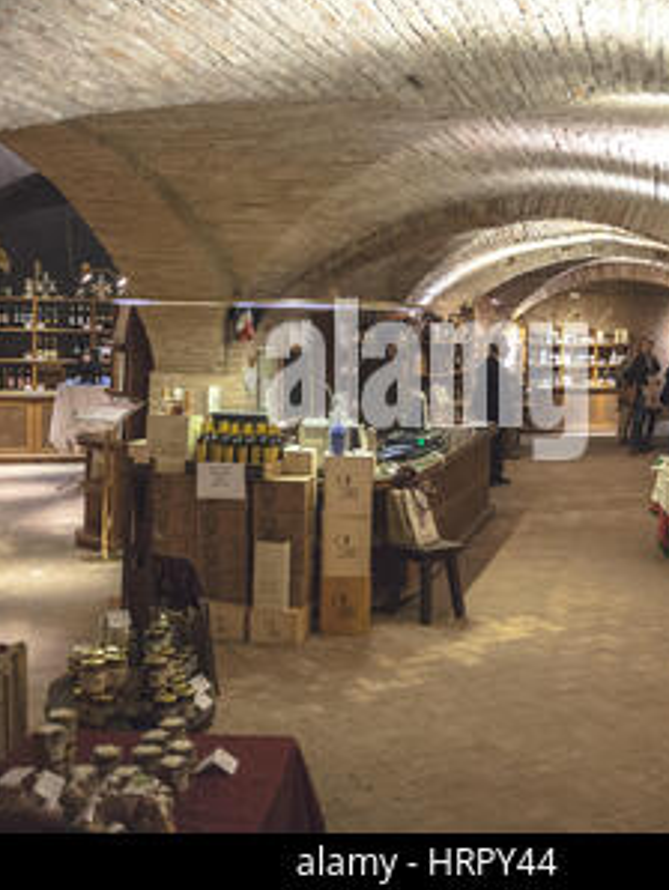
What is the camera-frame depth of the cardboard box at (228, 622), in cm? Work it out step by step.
Edge pixels: (227, 602), (227, 642)
Physical span across the line of sight: about 23.8 cm
Span in the image = 642 - 602 = 40 px
Focal length: about 1150 px
Depth = focal length * physical span / span in the image = 1150 * 23.8 / 40 = 684.2 cm
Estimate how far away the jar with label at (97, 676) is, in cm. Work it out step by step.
Edge pixels: (96, 651), (96, 695)
Physical span across the line of sight: about 14.0 cm
Span in the image = 695 - 651 = 44 px
Depth = focal length * physical span / span in the image = 1150 * 14.0 / 44 = 365.9 cm
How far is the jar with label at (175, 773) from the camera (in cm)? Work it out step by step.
Edge pixels: (175, 756), (175, 795)
Physical span across the line of sight: about 9.7 cm
Span in the image = 795 - 756 = 39 px
Depth = focal length * physical span / span in the image = 1150 * 9.7 / 39 = 286.0 cm
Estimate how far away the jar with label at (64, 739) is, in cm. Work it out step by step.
Edge pixels: (58, 706), (66, 764)
Physical span across the line of sight: about 15.8 cm
Span in the image = sqrt((66 - 58)^2 + (764 - 706)^2) = 59 px
Depth = focal length * physical span / span in the image = 1150 * 15.8 / 59 = 308.0 cm
